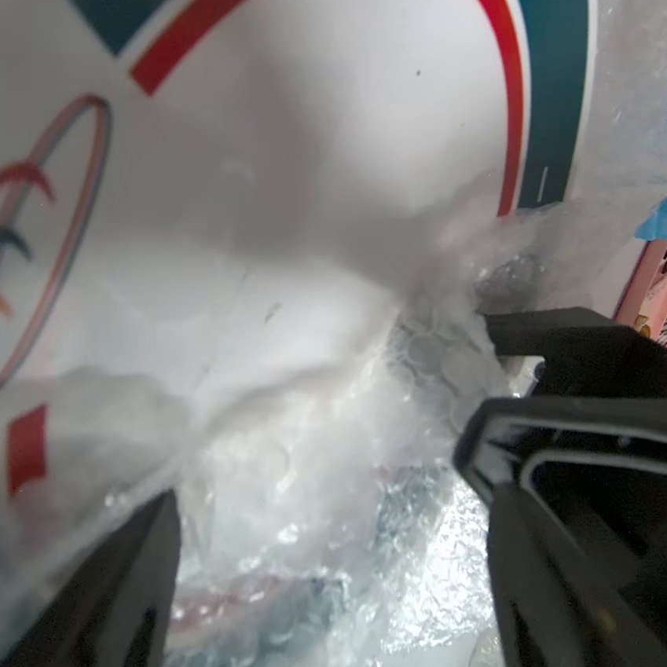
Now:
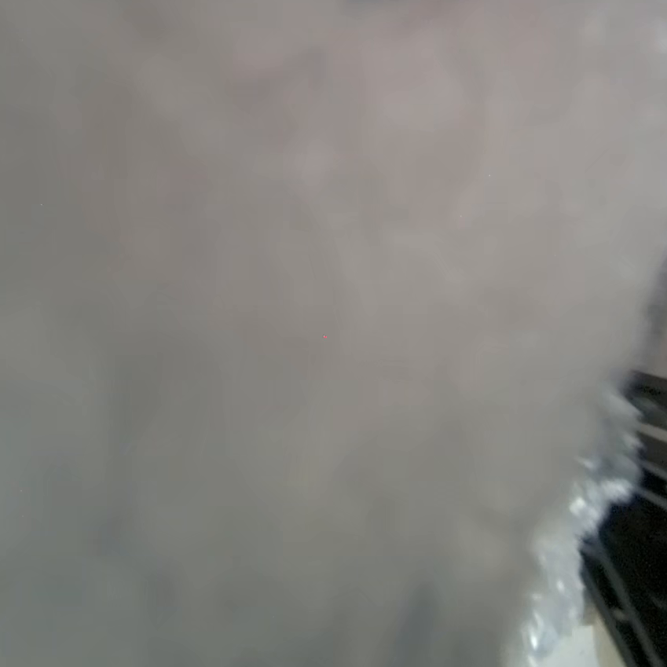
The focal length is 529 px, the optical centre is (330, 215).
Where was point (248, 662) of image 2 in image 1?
moved
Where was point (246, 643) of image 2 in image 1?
moved
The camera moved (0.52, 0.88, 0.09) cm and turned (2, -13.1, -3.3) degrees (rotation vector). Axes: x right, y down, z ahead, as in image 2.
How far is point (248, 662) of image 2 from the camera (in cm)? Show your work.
Match in image 1: it moved, so can't triangulate
Depth ≈ 6.0 cm
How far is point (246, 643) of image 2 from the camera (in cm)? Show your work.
Match in image 1: it moved, so can't triangulate
Depth ≈ 6.2 cm
